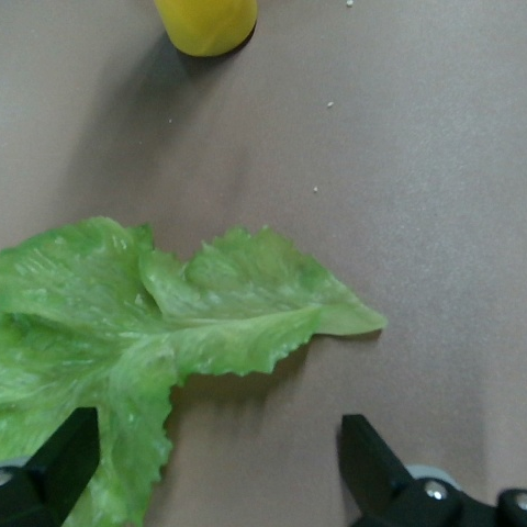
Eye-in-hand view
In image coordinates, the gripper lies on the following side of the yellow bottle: right.
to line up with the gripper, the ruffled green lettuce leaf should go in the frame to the right.
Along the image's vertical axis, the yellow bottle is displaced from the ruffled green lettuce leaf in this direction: up.
